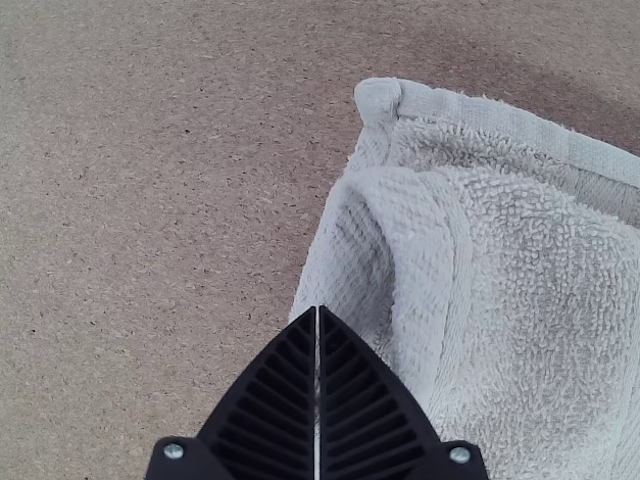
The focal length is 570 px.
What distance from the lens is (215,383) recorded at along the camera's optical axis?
0.17m

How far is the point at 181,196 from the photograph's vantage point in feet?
0.57

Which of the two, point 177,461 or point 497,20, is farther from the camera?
point 497,20

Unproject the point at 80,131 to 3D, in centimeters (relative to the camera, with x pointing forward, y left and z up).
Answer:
(18.1, 8.6, 3.9)

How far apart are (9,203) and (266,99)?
10.3 centimetres

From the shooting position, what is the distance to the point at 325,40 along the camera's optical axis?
18.0 centimetres

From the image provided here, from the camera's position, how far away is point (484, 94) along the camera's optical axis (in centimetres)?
17.3

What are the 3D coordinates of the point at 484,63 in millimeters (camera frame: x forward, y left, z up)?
(175, -55, 60)

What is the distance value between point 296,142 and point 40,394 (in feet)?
0.41

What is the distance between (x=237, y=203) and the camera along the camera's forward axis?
0.17 metres

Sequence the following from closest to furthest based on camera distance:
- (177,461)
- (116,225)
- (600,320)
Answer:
(177,461) < (600,320) < (116,225)

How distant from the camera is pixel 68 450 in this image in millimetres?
165

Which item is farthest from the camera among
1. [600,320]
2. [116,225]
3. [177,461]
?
[116,225]

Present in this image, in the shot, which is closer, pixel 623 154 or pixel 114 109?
pixel 623 154

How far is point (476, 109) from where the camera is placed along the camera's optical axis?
157 mm

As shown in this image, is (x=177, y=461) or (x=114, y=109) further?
(x=114, y=109)

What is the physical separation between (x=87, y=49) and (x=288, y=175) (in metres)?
0.10

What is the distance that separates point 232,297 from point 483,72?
110 millimetres

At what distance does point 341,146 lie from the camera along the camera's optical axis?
0.567 ft

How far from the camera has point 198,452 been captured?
0.299ft

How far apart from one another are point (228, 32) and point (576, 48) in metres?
0.13

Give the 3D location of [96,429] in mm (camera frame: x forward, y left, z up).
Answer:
(165, 75, -63)

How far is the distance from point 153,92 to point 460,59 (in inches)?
4.14
